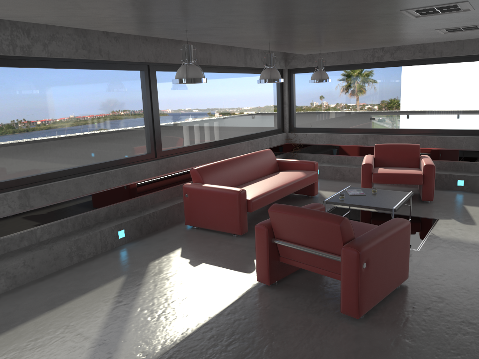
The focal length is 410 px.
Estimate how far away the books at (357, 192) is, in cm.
619.1
